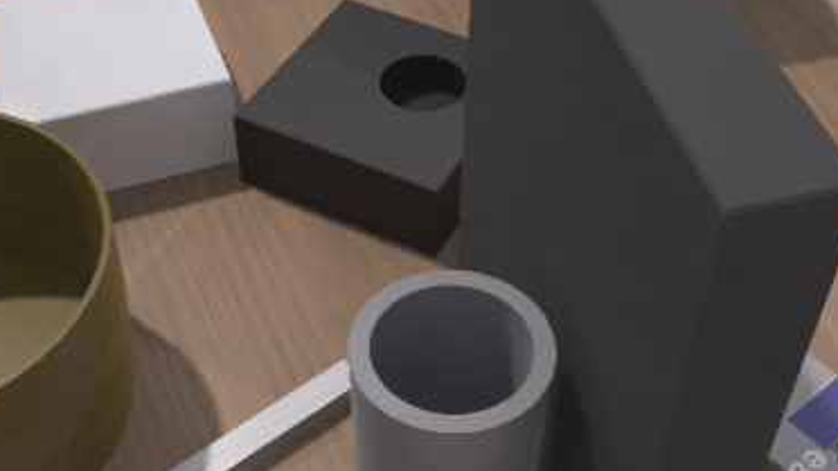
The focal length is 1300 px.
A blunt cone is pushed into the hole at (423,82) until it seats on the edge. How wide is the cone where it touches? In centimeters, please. 3.0cm
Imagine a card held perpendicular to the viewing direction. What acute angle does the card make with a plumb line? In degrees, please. 46 degrees
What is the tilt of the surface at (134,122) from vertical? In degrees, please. 0 degrees
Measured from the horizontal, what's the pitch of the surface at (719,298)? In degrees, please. 90 degrees
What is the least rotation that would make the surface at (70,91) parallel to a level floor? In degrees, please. 0 degrees
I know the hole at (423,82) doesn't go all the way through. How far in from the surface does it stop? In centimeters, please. 1.4cm
